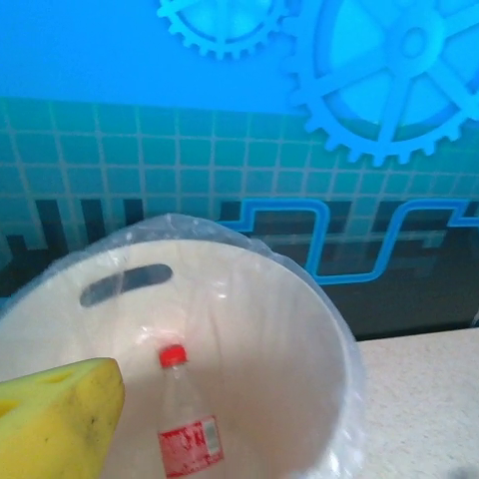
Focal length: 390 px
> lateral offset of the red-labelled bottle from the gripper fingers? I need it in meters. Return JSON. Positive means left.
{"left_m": 0.120}
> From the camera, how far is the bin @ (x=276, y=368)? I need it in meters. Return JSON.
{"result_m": 0.404}
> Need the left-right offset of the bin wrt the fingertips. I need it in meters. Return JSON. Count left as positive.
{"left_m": 0.028}
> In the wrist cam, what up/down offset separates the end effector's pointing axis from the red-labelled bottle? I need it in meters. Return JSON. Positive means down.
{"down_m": 0.291}
